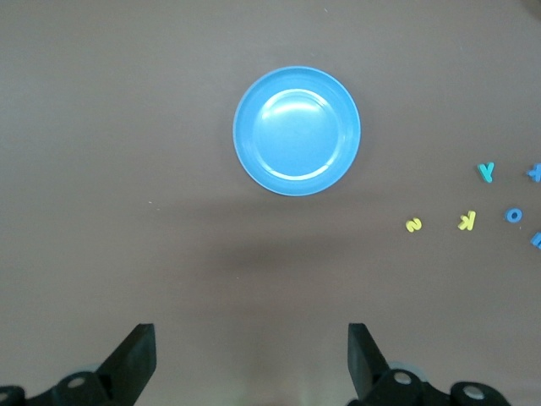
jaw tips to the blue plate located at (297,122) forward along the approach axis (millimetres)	372
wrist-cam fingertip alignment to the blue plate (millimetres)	right: 49, up: 164
